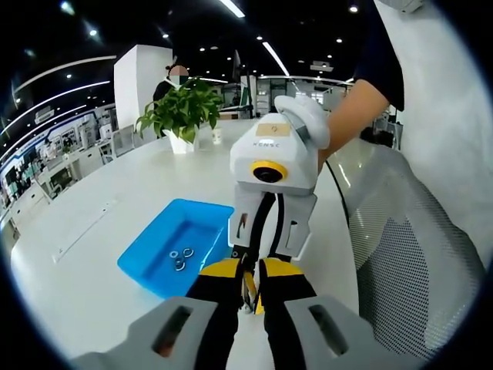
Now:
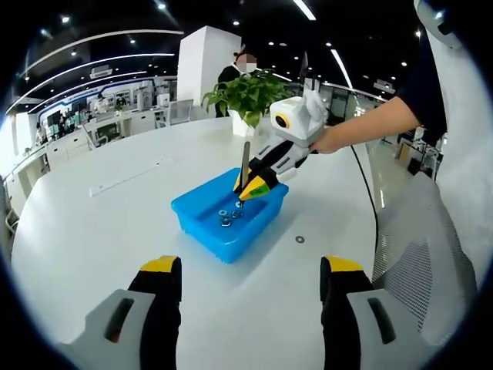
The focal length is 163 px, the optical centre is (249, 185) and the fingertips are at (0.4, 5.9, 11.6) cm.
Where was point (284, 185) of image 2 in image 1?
[230, 207]
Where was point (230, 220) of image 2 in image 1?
[183, 262]
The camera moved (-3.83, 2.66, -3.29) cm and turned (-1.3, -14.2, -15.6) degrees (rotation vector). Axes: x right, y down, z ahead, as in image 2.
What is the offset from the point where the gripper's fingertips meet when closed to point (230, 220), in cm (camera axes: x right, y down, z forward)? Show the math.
In image 1: (183, 262)
Lens distortion: too large to triangulate
Estimated depth: about 26.7 cm
Right of the camera: about -3.2 cm
Down from the camera: about 5.9 cm
Offset = (right, down, depth) - fingertips = (-3.2, 5.9, 26.7) - (0.4, 5.9, 11.6) = (-3.6, 0.0, 15.1) cm
Between the fingers? no
